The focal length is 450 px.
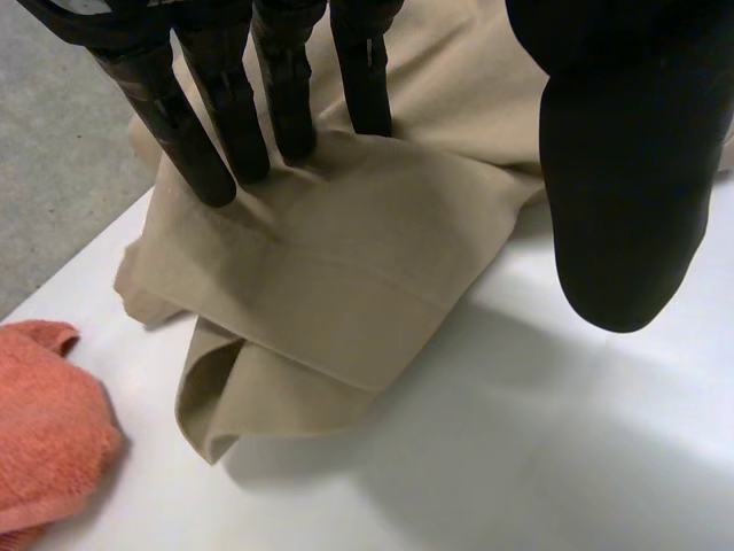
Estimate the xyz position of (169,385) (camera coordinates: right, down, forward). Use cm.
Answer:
(-10.3, 5.5, 23.3)

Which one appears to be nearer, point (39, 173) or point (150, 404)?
point (150, 404)

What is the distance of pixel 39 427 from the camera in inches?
7.95

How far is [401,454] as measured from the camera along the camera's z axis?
0.147 metres

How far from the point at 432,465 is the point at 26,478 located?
0.165m

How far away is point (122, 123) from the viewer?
0.512 m

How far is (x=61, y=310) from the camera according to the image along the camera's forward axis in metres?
0.403

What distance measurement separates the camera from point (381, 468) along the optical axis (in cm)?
14.7

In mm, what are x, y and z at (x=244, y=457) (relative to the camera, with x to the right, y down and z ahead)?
(-48, 70, 176)

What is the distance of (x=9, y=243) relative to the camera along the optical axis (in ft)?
1.565

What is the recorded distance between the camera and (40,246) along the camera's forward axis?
19.47 inches

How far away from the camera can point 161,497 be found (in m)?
0.182

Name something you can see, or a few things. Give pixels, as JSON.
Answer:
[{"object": "tan cloth", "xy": [345, 264]}]

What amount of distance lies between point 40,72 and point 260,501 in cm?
51.0

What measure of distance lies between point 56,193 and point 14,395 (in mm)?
334

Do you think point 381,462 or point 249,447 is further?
point 249,447

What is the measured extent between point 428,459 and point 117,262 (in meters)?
0.377

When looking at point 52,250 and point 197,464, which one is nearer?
point 197,464
